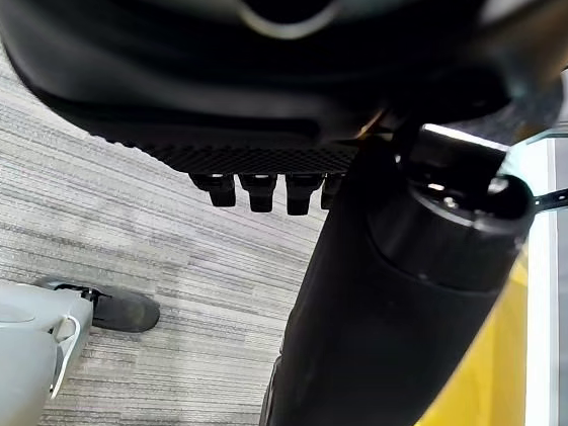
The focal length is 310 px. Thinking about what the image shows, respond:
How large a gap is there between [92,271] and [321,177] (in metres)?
0.516

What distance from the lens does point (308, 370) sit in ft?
0.299

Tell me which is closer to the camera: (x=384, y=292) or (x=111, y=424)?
(x=384, y=292)

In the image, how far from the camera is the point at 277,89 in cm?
5.8

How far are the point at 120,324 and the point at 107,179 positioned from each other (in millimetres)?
251

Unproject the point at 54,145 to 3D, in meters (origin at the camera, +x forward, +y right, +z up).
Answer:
(0.518, -0.380, 0.111)

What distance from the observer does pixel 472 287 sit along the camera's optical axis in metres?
0.063

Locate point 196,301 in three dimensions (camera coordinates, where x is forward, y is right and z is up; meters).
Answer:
(0.581, -0.167, -0.170)

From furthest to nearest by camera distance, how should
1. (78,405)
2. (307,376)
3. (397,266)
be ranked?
(78,405) → (307,376) → (397,266)

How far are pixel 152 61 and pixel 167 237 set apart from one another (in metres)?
0.565

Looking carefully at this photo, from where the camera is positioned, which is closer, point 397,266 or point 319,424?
point 397,266

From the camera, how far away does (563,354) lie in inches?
34.27

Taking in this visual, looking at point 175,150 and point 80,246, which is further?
point 80,246

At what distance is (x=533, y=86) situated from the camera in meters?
0.054

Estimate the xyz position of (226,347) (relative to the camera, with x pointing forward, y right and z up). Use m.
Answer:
(0.591, -0.113, -0.266)

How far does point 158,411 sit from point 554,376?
1.080 meters

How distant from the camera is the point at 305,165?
0.091m

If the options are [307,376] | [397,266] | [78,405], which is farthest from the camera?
[78,405]

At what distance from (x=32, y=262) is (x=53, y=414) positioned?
0.770 ft

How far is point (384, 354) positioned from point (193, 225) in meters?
0.566

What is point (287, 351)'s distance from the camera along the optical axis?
100 millimetres

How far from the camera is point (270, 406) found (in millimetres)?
109

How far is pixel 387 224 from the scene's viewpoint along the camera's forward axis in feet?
0.209
